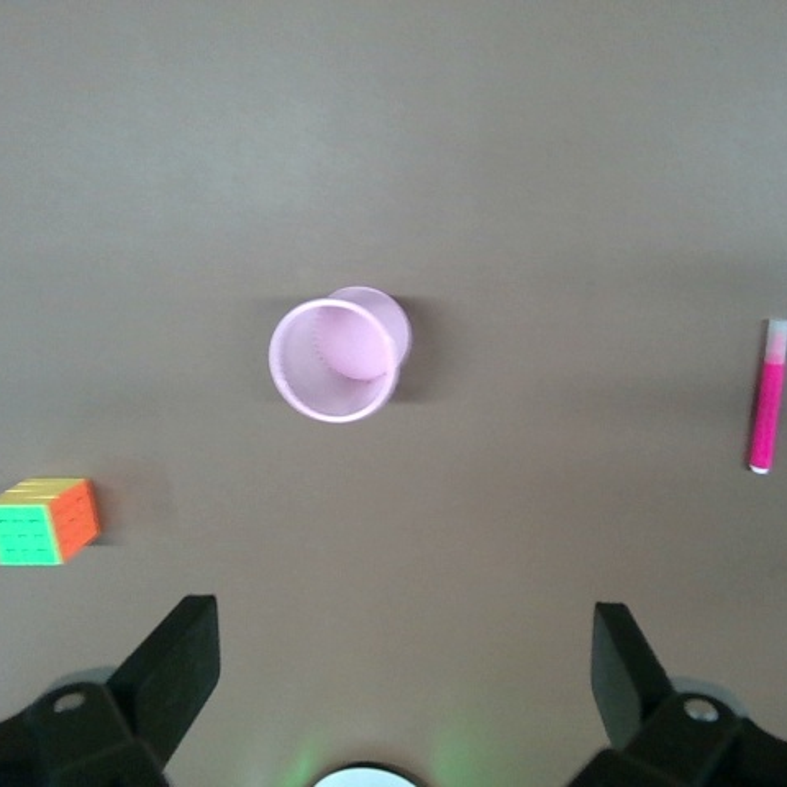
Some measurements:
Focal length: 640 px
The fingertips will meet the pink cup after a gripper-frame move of 0.080 metres to the left, 0.076 metres up and 0.385 metres forward.
